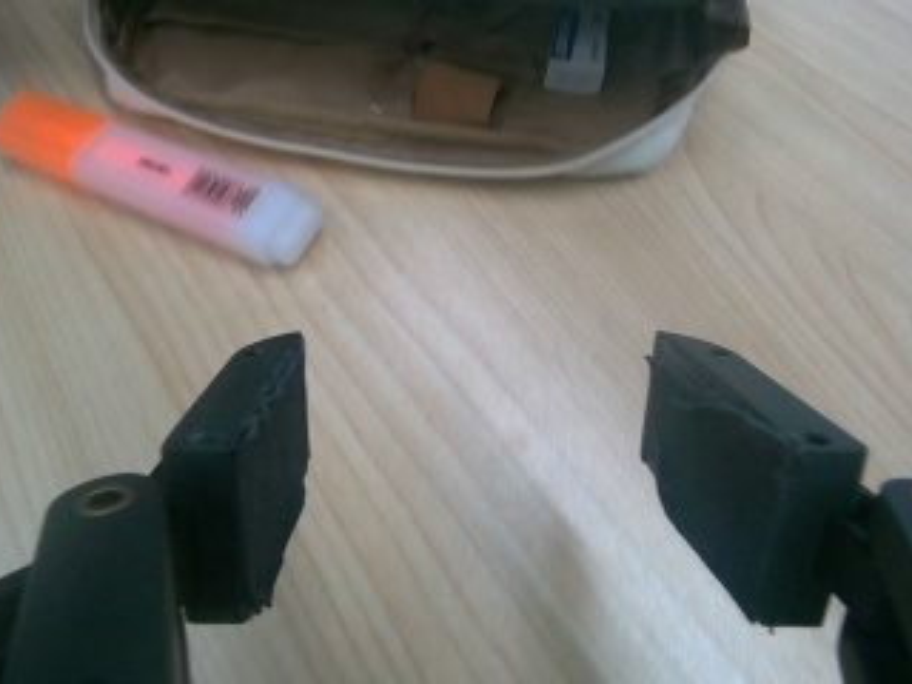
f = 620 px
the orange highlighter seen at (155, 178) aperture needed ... 24 millimetres
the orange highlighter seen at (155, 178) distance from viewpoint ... 190 millimetres
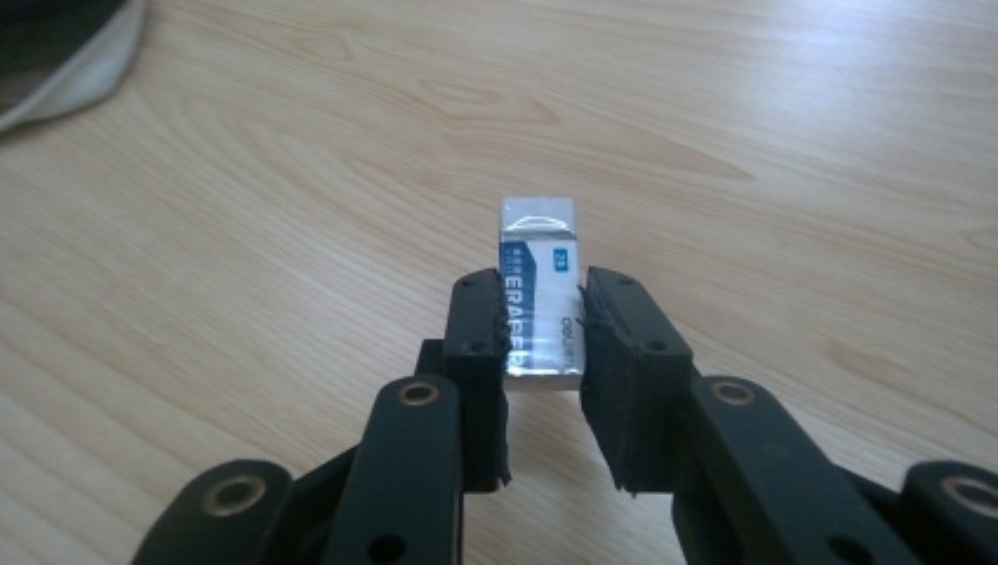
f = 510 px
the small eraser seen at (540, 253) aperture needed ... 13 millimetres
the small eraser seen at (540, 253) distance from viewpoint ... 96 millimetres
